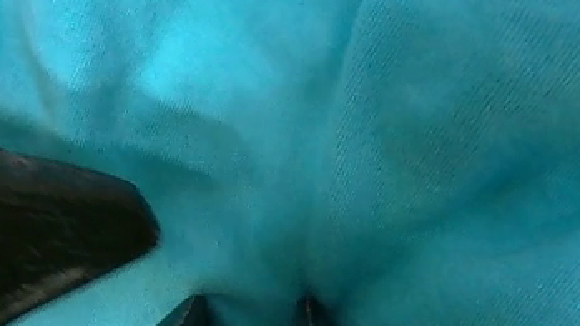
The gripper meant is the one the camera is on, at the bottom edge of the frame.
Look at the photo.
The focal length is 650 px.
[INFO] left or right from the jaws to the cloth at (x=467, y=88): right
